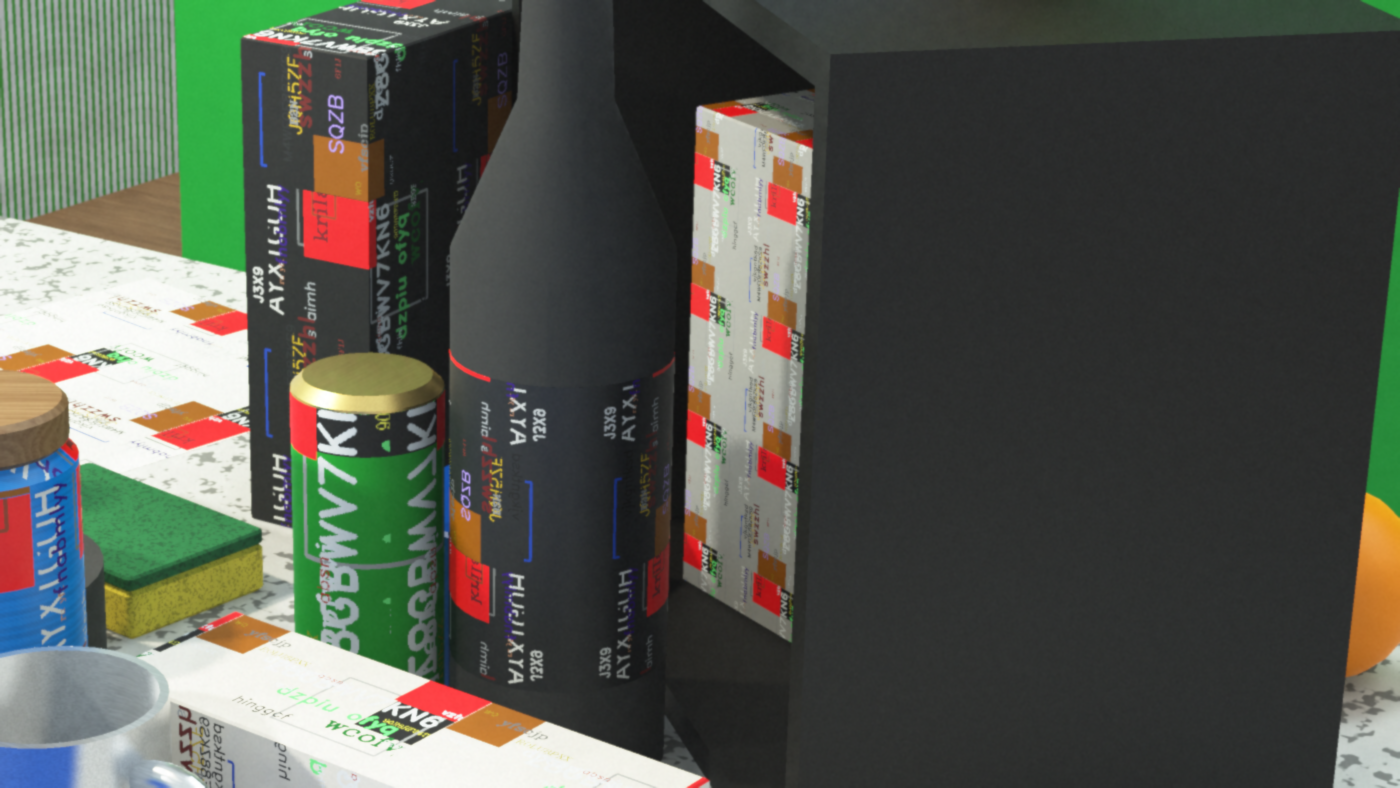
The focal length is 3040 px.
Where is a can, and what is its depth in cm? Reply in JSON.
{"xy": [370, 509], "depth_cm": 103.7}
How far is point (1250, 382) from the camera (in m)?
0.95
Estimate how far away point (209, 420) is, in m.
1.38
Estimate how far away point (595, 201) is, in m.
0.98
